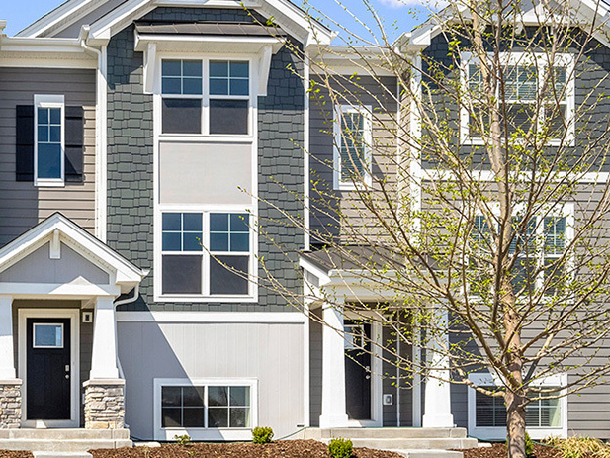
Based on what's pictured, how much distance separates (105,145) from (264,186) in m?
2.79

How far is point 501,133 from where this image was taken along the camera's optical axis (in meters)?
10.1

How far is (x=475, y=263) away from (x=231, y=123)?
972cm

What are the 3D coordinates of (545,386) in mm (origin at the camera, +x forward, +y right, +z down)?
(20415, 4282, 2808)

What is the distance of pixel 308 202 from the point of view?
1854cm

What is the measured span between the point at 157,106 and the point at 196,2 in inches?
75.4

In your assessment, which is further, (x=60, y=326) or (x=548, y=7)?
(x=60, y=326)

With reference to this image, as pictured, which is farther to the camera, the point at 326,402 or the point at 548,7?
the point at 326,402

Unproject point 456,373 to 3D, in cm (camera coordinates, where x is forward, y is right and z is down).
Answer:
(1908, 253, 242)

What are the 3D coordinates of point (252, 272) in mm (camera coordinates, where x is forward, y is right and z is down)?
(19088, -888, 737)

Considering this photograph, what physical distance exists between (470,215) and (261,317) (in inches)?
396

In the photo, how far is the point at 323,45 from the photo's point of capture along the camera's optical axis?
11.7 metres

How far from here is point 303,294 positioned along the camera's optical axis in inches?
753

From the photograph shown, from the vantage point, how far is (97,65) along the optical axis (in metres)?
19.4

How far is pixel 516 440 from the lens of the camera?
1036 cm

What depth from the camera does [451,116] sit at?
18.9 meters

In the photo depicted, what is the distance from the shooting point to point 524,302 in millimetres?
11260

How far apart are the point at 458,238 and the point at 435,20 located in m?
2.66

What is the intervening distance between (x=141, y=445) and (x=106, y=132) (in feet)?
17.6

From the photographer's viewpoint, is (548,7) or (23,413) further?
(23,413)

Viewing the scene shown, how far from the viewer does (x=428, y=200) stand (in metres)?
10.2
